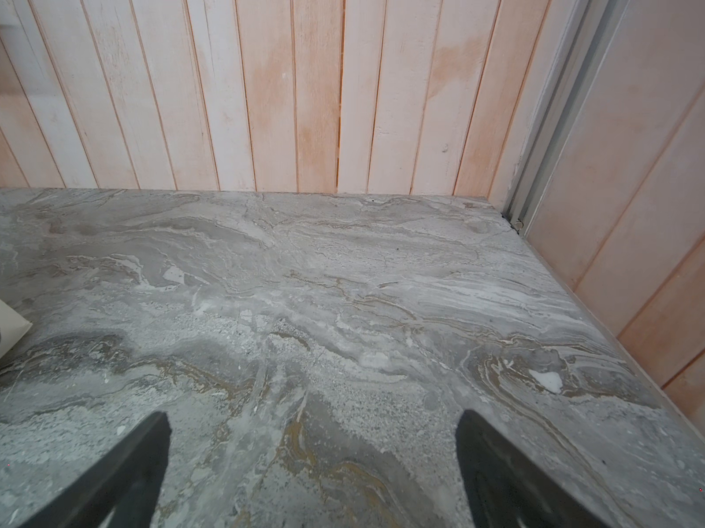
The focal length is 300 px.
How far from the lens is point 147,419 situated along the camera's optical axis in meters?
0.081

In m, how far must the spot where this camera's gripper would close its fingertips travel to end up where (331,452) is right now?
0.112

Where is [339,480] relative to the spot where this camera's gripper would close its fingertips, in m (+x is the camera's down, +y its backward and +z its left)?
(0.071, -0.082, -0.003)

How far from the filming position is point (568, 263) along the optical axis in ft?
1.330

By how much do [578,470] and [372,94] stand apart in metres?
0.419

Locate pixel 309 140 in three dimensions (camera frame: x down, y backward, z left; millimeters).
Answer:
(-179, -452, 69)

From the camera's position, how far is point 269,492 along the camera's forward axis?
0.549 feet

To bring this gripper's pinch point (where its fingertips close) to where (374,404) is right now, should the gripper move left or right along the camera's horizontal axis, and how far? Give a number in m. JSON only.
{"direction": "right", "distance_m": 0.026}

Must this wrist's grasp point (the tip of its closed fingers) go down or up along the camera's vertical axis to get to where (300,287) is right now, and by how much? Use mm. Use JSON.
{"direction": "up", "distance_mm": 26}

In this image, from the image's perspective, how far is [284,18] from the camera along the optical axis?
37.5 centimetres

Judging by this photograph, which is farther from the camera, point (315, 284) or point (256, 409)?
point (315, 284)

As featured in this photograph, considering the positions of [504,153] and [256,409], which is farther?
[504,153]

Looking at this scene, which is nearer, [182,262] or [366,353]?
[366,353]

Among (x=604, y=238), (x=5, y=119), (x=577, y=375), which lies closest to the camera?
(x=577, y=375)

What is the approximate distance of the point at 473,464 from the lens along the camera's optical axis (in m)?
0.092

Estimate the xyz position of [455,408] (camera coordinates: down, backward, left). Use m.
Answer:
(0.095, -0.221, -0.071)

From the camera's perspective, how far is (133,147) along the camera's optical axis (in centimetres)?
45.6

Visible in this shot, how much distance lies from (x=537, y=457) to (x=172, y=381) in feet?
0.838

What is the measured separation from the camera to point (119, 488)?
6.5 centimetres

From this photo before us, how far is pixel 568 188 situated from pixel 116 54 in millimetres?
648

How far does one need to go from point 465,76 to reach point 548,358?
0.335 metres

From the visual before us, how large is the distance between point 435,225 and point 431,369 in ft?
0.747

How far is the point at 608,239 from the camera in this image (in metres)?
0.357

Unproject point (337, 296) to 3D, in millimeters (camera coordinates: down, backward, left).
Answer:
(30, -300, 17)

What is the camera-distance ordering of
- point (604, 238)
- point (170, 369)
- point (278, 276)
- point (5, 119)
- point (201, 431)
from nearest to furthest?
point (201, 431), point (170, 369), point (278, 276), point (604, 238), point (5, 119)

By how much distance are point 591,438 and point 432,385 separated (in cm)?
9.9

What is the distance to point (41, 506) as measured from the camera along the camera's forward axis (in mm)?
149
